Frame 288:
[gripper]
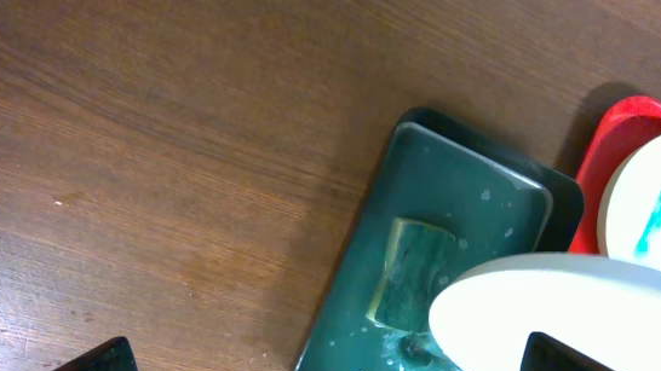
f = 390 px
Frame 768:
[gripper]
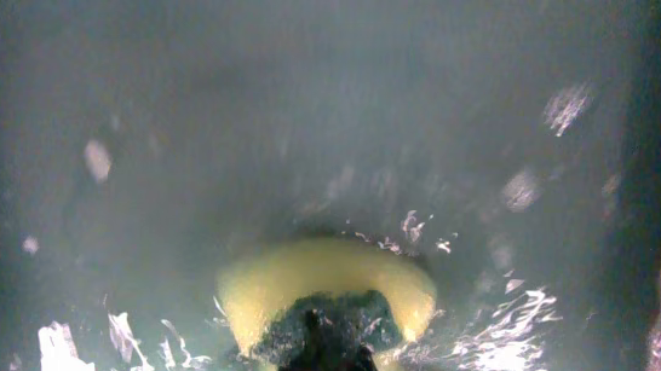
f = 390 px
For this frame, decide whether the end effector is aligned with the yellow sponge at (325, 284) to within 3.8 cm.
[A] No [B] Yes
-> B
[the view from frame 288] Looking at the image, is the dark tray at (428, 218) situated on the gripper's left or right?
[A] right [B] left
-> A
